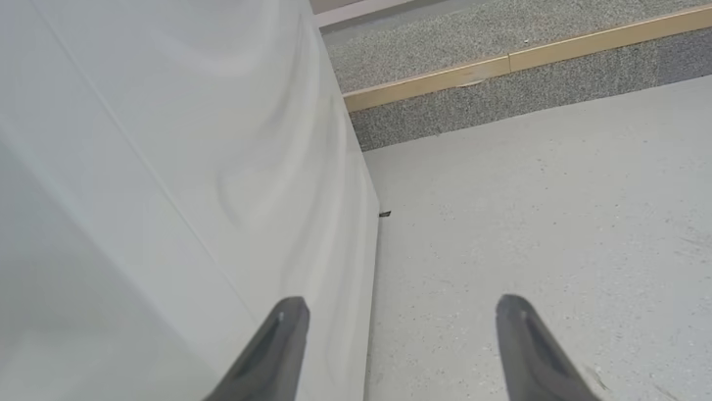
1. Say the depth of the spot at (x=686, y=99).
728 mm
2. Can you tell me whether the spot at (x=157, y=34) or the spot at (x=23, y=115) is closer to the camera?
the spot at (x=23, y=115)
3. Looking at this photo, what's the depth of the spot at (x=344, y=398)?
430 mm
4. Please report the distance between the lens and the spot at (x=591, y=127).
744 mm
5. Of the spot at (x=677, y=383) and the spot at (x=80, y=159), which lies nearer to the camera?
the spot at (x=80, y=159)
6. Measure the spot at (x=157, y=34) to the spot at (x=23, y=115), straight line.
107 mm
